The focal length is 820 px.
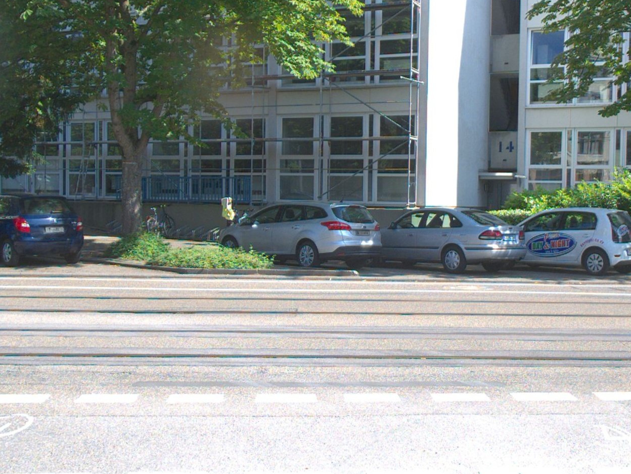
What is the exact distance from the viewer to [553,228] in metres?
18.9

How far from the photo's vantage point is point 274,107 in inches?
1115

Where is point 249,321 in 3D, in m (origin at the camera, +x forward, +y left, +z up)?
(10.19, 0.81, -1.00)

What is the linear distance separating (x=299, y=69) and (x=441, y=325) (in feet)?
45.0

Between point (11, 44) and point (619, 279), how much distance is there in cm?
1500

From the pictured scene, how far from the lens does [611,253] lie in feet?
58.1

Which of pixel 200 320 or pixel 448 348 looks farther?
pixel 200 320

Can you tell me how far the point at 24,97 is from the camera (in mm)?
21973

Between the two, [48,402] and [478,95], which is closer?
[48,402]

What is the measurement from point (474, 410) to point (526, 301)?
679cm

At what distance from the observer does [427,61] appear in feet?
85.0

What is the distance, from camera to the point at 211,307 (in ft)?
38.3

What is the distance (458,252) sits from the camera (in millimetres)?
17952

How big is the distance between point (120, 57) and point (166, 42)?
163 cm

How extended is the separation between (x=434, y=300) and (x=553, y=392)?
6.01 metres

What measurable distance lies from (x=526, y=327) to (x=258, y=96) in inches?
795

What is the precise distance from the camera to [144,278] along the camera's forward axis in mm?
16353

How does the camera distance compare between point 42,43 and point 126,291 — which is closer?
point 126,291

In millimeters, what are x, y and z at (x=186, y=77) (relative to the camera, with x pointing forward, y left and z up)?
(22458, 3513, 4144)

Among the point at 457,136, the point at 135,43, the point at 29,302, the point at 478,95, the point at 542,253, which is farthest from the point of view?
the point at 478,95

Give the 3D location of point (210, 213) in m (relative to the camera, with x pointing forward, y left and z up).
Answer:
(27.77, 3.52, 0.74)

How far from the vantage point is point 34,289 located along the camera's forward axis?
45.1ft

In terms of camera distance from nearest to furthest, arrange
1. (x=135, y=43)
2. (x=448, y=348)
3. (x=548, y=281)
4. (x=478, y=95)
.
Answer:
(x=448, y=348)
(x=548, y=281)
(x=135, y=43)
(x=478, y=95)
